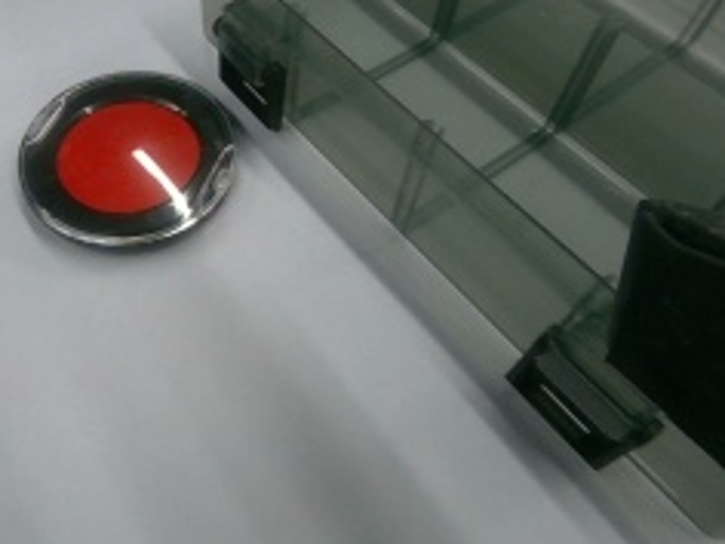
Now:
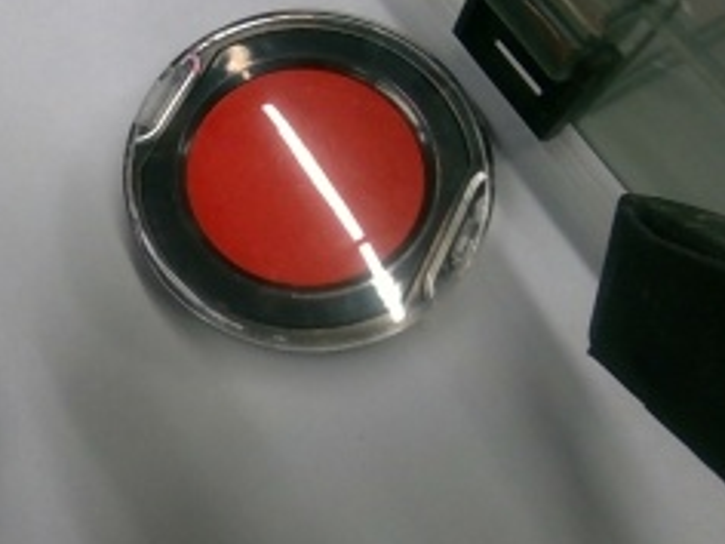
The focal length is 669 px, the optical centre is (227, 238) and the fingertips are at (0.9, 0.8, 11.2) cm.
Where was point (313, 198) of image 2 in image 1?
[135, 167]
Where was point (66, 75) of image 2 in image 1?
out of view
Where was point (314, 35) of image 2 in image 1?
[133, 83]
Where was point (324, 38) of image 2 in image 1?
[139, 84]
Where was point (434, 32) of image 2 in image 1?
[211, 79]
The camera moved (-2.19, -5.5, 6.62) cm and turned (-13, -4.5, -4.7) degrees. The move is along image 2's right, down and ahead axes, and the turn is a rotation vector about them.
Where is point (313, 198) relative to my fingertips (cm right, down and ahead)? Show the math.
In image 1: (135, 167)
Lens distortion: small
With the camera's turn undone = (135, 167) rotated by (13, 4.5, 4.7) degrees = (198, 3)
Parallax in y = 3 - 198 = -195 px
Pixels from centre = 3 - 238 = -235 px
Depth = (focal length * move down - pixels from centre * move ahead) / parallax = (669 * (-5.5) - (-235) * 6.62) / (-195) = (-3679.5 - (-1555.7)) / (-195) = -2123.8 / (-195) = 10.9 cm
Right of the camera = (x - centre x) * depth / focal length = (313 - 227) * 10.9 / 669 = 1.4 cm
Down from the camera = (y - centre y) * depth / focal length = (198 - 238) * 10.9 / 669 = -0.7 cm
Offset = (right, down, depth) - fingertips = (1.4, -0.7, 10.9) - (0.9, 0.8, 11.2) = (0.5, -1.5, -0.3) cm
Would closing now pinch that exact spot? maybe
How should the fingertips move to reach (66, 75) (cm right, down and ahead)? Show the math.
In image 1: out of view, so can't triangulate
Depth by eye ≈ 12.7 cm
Right of the camera = (x - centre x) * depth / focal length = (66 - 227) * 12.7 / 669 = -3.1 cm
Down from the camera = (y - centre y) * depth / focal length = (75 - 238) * 12.7 / 669 = -3.1 cm
Offset = (right, down, depth) - fingertips = (-3.1, -3.1, 12.7) - (0.9, 0.8, 11.2) = (-4.0, -3.9, 1.5) cm
Would closing now pinch that exact spot? no
